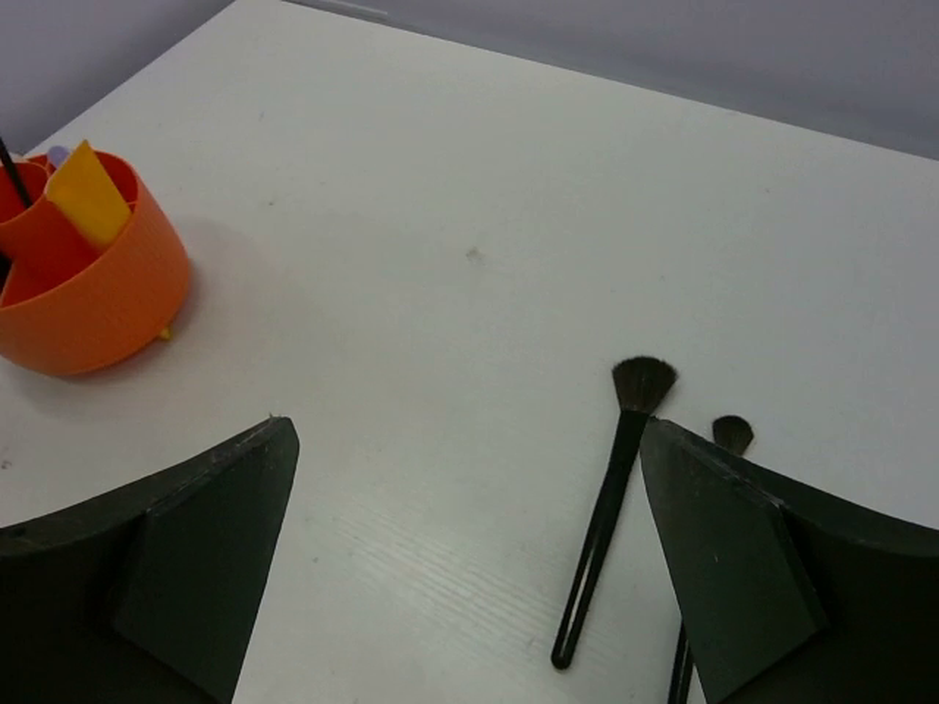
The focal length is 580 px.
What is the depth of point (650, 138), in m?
0.504
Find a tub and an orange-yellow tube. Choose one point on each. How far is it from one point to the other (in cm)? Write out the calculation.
Tub: at (103, 301), depth ≈ 36.2 cm
Orange-yellow tube: at (93, 192), depth ≈ 34.1 cm
Offset in the image plane ≈ 6.3 cm
Depth offset = 36.2 - 34.1 = 2.1 cm
Straight-line distance = sqrt(offset in the image plane^2 + depth offset^2) = sqrt(6.3^2 + 2.1^2) = 6.6 cm
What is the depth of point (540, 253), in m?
0.443
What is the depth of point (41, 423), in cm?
39.7
